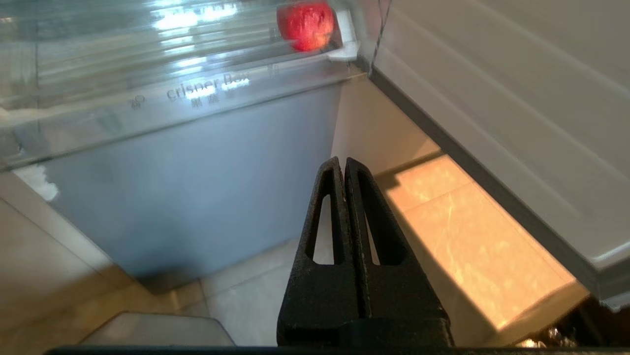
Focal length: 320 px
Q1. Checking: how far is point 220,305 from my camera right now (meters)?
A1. approx. 1.038 m

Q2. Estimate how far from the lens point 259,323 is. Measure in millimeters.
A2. approx. 1012 mm

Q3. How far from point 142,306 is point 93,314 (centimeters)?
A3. approx. 14.4 cm

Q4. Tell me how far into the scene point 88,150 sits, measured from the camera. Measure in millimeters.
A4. approx. 530 mm

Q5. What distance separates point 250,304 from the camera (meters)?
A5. approx. 1.041 m

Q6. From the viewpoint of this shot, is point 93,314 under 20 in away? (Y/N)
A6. N

